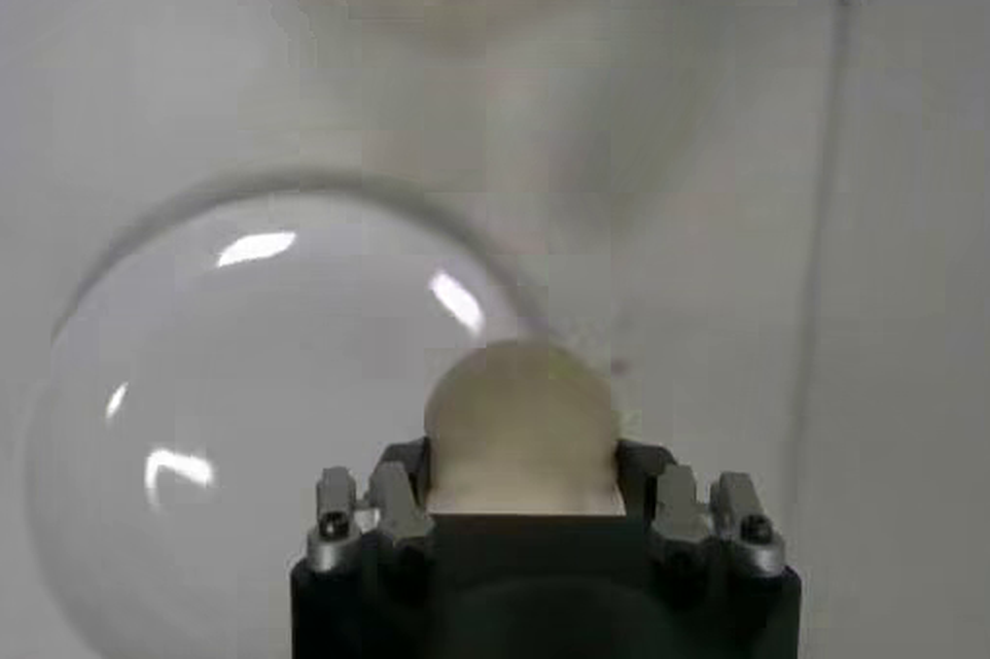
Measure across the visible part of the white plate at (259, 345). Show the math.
Actual size ≈ 29.6 cm
Edges: (70, 621), (388, 210)
Apparent size = √((388 − 70)² + (621 − 210)²) = 520 px
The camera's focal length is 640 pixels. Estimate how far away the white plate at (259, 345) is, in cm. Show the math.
Depth = focal length × actual size ÷ apparent size = 640 × 29.6 ÷ 520 = 36.4 cm
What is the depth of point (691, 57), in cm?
45.8
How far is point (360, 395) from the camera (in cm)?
40.6
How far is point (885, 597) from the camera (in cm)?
39.9
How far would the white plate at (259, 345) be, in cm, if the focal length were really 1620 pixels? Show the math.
Depth = focal length × actual size ÷ apparent size = 1620 × 29.6 ÷ 520 = 92.2 cm
